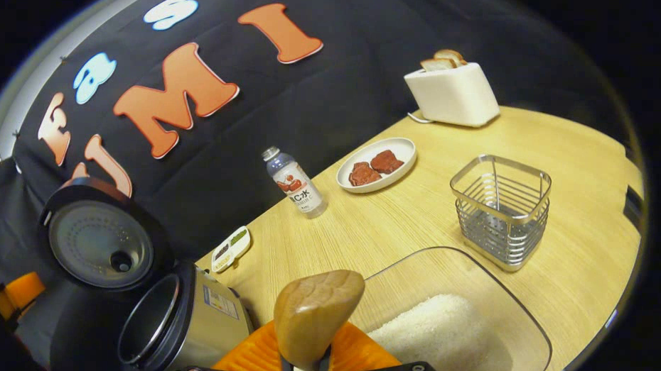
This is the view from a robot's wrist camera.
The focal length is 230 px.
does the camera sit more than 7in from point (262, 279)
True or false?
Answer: True
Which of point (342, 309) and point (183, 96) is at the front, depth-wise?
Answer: Point (342, 309)
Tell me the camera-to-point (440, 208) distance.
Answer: 12.9in
